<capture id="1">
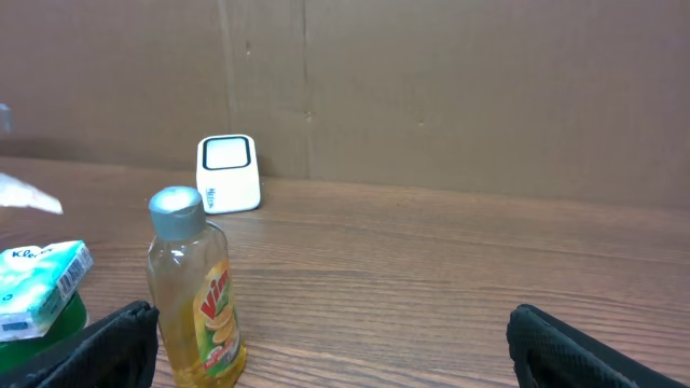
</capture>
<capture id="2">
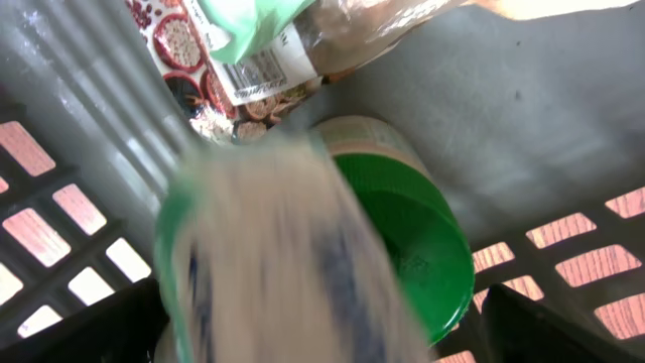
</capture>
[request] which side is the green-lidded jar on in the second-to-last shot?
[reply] left
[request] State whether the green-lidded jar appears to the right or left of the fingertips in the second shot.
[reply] right
